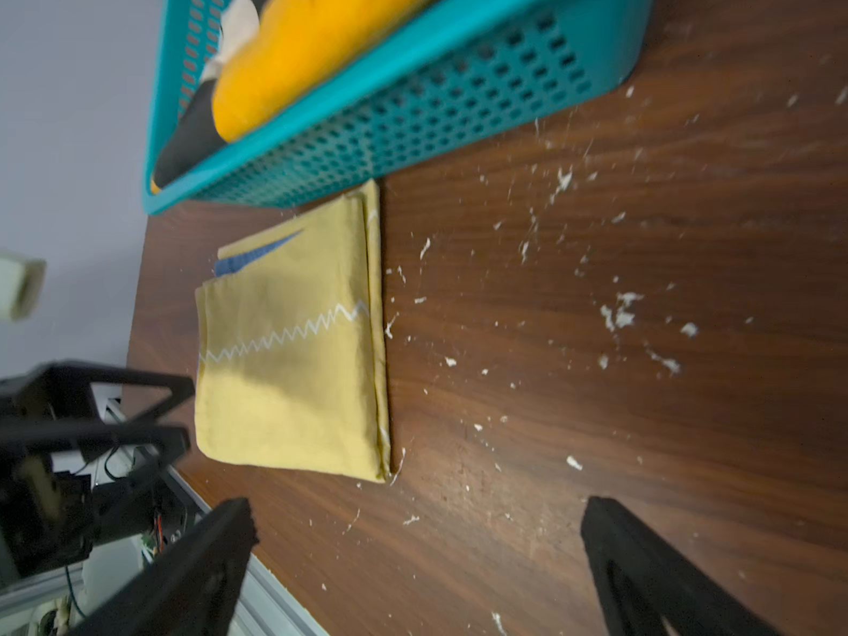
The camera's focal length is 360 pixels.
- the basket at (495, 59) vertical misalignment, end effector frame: Up by 11 cm.
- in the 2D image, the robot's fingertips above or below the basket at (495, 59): Below.
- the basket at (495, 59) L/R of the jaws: Right.
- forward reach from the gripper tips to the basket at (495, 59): 10 cm.
